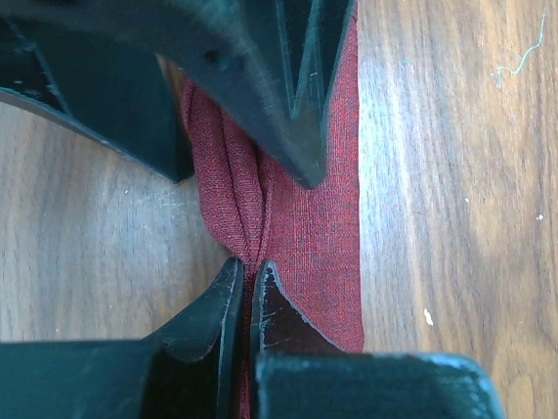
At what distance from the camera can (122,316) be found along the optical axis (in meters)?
0.177

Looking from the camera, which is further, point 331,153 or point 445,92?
point 445,92

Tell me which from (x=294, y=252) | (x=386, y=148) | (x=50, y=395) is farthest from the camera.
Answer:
(x=386, y=148)

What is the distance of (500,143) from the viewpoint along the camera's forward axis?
0.215m

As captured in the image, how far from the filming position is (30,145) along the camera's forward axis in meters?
0.175

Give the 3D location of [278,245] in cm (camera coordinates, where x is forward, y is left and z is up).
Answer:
(15.2, 0.0, -1.4)

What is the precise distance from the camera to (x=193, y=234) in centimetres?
18.5

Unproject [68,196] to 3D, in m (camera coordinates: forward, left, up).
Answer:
(0.176, 0.099, 0.006)

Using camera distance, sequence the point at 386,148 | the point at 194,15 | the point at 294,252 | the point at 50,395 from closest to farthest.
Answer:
1. the point at 50,395
2. the point at 194,15
3. the point at 294,252
4. the point at 386,148

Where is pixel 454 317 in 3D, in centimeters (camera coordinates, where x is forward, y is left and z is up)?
(20.5, -9.5, -5.8)

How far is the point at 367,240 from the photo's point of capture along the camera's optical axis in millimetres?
199

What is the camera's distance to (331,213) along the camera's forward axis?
0.543ft

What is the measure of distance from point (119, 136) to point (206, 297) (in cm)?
7.6

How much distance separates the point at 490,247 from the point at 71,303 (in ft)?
0.712

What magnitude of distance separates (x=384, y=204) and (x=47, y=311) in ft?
0.565

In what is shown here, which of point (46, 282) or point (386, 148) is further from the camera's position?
point (386, 148)

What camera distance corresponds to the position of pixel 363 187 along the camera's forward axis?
20.0 cm

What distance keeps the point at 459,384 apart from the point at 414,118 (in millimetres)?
196

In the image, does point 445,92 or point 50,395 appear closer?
point 50,395

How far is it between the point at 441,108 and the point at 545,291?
0.119 m

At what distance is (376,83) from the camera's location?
0.205 metres

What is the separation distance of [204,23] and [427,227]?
17.5cm

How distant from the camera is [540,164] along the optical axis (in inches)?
8.62
